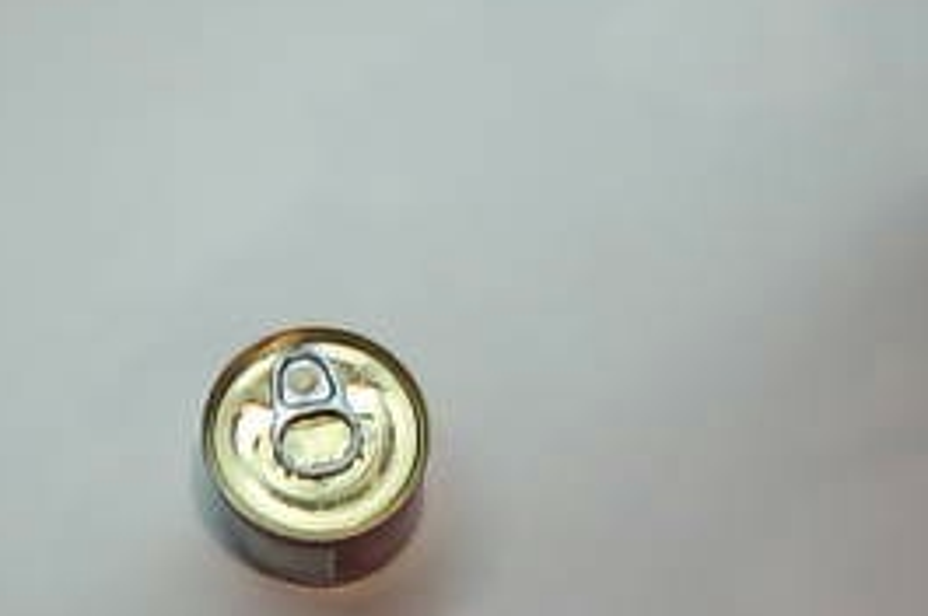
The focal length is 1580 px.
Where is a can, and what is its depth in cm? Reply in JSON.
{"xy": [316, 418], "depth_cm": 34.6}
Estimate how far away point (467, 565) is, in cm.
39.4
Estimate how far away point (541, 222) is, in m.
0.445
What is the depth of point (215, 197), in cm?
45.8
